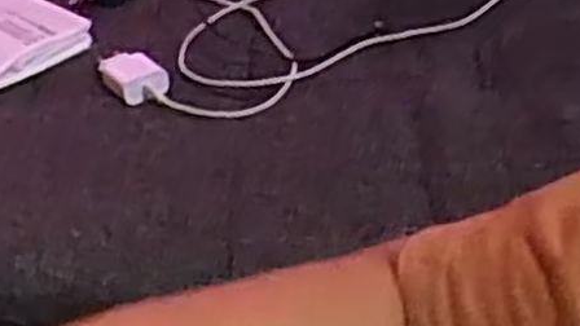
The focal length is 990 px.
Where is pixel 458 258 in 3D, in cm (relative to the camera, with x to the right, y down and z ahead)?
(6.5, 3.7, 38.9)

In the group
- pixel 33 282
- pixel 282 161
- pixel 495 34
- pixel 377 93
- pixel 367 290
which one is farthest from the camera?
pixel 495 34

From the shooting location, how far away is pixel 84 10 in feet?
3.350

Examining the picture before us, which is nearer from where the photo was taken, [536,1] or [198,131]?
[198,131]

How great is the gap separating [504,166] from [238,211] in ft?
0.691

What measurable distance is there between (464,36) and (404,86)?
4.92 inches

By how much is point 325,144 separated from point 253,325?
44.1 centimetres

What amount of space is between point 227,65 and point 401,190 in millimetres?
219

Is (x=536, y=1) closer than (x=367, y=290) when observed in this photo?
No

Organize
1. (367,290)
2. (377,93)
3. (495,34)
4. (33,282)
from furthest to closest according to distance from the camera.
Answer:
1. (495,34)
2. (377,93)
3. (33,282)
4. (367,290)

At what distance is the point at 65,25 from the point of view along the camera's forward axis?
97.9 centimetres

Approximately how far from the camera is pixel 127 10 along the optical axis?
1.019 metres

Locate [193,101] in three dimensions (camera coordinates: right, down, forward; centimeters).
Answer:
(-8.4, -5.3, 85.8)

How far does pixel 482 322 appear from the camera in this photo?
0.362 metres

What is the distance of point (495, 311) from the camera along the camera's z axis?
14.24 inches

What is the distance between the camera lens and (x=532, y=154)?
2.591 ft

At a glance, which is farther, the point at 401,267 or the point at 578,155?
the point at 578,155

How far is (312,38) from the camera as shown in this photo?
1074 mm

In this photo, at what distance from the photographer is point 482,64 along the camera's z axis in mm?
920

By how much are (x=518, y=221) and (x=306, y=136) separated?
0.426 m

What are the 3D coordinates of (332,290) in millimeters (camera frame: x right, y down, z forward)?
(16, 49, 387)

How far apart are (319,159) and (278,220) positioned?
66 mm

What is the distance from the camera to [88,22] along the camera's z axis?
3.213ft
